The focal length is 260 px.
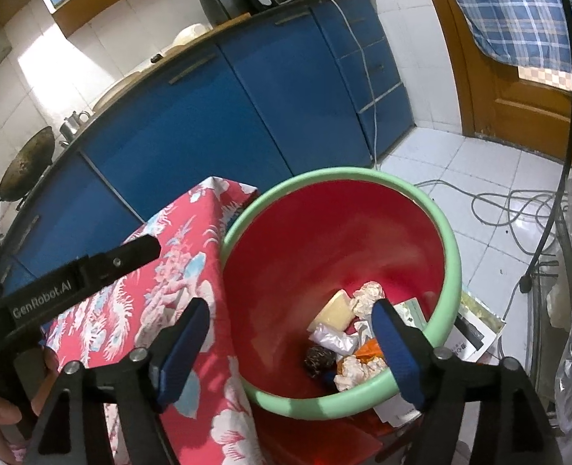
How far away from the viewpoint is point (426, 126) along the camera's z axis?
111.7 cm

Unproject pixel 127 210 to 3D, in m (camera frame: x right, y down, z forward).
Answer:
(-0.436, -0.060, 0.615)

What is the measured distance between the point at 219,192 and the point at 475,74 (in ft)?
3.558

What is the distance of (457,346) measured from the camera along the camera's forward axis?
295 millimetres

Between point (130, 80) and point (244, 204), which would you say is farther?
point (130, 80)

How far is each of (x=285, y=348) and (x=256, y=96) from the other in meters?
0.679

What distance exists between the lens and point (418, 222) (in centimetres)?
22.7

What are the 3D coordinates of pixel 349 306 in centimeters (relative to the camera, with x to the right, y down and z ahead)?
(10.5, 12.4, 41.0)

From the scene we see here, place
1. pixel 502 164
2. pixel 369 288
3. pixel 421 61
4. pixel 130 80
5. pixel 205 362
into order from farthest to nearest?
pixel 421 61
pixel 502 164
pixel 130 80
pixel 369 288
pixel 205 362

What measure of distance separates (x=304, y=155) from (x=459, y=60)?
0.786 meters

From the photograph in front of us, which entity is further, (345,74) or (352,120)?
(352,120)

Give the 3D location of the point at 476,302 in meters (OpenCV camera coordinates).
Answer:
(0.307, 0.114, 0.323)

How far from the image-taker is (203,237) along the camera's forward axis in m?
0.279

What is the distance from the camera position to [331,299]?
1.401 feet

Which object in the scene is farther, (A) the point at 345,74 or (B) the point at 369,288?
(A) the point at 345,74

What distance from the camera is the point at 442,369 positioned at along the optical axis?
6.1 cm

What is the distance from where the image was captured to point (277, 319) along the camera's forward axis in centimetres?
35.8

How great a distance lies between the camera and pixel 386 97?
0.981m

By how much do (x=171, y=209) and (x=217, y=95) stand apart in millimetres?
424

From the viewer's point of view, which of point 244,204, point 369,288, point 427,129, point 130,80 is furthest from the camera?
point 427,129

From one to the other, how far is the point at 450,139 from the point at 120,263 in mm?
1311

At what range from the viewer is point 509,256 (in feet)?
1.819

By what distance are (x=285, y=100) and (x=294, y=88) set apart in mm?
57
